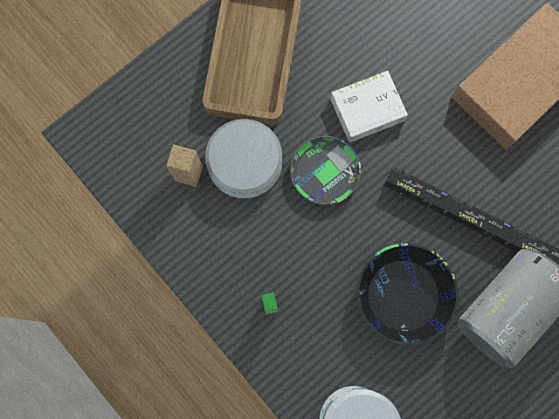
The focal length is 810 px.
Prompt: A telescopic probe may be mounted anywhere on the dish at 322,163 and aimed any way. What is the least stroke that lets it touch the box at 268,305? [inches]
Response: About 4 inches

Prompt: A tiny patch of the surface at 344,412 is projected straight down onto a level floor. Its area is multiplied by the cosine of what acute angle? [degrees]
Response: About 0°

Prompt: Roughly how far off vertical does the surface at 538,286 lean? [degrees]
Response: About 84°

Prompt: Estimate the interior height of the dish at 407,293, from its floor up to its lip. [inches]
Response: About 1 inch

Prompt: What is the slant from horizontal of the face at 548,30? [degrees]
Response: About 0°

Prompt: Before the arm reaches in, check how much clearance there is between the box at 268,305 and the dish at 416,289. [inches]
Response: About 3 inches

